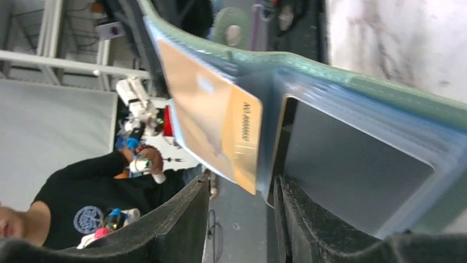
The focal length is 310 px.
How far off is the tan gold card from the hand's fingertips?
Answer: Close to 35mm.
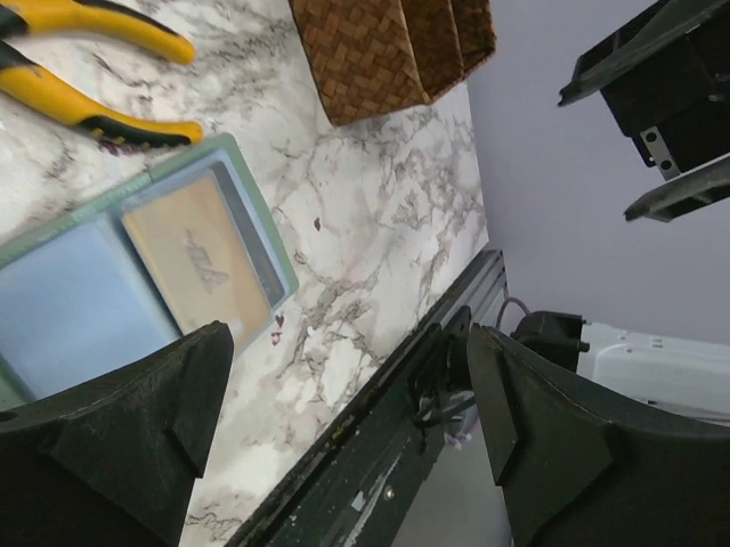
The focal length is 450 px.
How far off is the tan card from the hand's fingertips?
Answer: Close to 108mm.
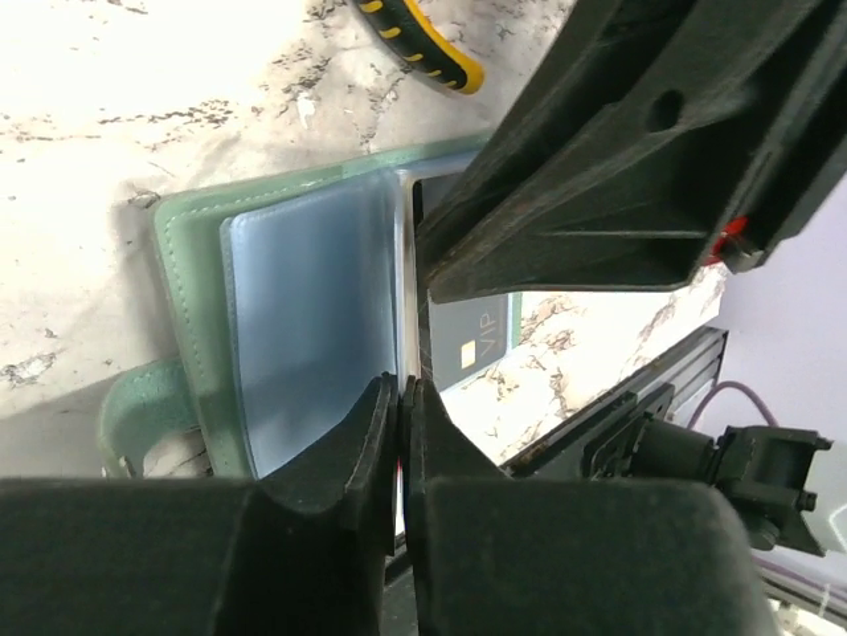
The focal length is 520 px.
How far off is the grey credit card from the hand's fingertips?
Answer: Close to 73mm.
